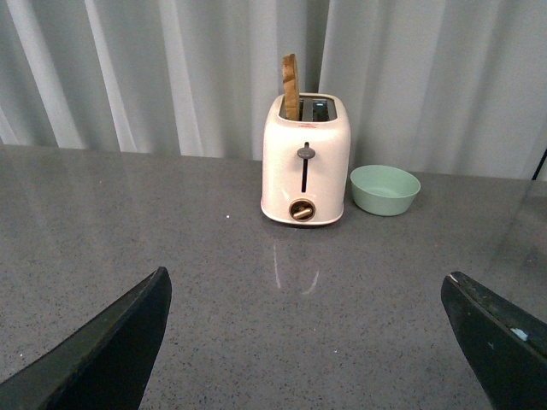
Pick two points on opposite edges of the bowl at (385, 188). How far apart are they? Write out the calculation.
Physical span: about 11.3 cm
Edges: (351, 190), (420, 190)
Apparent span = 420 - 351 = 69 px
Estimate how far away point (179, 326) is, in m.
0.383
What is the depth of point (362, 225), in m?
0.558
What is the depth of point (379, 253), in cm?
49.9
